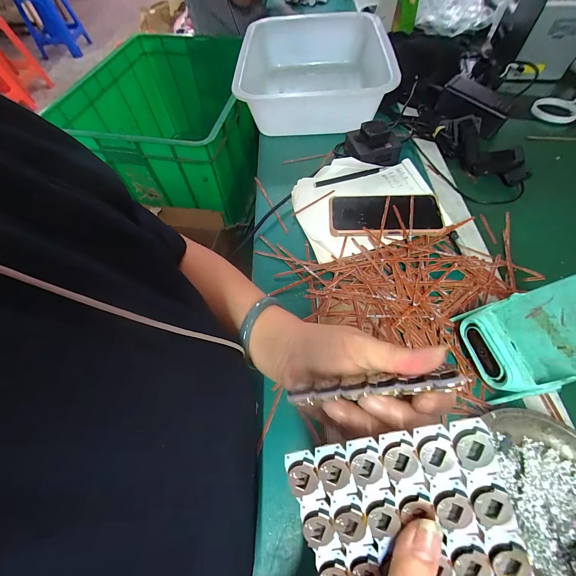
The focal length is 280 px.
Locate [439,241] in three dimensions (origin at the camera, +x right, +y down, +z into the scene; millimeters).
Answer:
(217, -66, 400)

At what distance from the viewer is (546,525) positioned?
24.0 cm

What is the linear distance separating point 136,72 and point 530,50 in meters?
1.233

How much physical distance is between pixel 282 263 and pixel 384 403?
271 mm

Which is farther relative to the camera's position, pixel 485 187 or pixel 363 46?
pixel 363 46

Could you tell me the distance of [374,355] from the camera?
0.184 metres

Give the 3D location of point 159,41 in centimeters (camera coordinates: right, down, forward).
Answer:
(-47.2, -90.5, 102.4)

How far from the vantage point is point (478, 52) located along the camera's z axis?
0.747 meters

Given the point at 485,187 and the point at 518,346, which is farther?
the point at 485,187

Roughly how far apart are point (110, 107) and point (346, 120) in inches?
35.89

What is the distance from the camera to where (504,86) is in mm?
641

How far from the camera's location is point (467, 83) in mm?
535

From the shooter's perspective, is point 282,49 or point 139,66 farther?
point 139,66

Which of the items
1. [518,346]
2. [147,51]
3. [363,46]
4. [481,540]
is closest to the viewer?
[481,540]

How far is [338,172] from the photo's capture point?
0.474 metres

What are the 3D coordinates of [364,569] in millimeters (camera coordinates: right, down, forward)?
(42, 154, 152)

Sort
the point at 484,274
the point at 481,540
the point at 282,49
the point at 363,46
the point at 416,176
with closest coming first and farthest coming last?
1. the point at 481,540
2. the point at 484,274
3. the point at 416,176
4. the point at 363,46
5. the point at 282,49

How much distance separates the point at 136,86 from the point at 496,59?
3.905ft

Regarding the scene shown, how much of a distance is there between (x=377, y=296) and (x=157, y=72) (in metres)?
1.283

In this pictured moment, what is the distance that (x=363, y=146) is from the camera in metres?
0.470

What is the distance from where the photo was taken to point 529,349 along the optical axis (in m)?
0.280

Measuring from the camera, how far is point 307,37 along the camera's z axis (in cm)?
72.8

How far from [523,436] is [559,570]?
0.098 meters
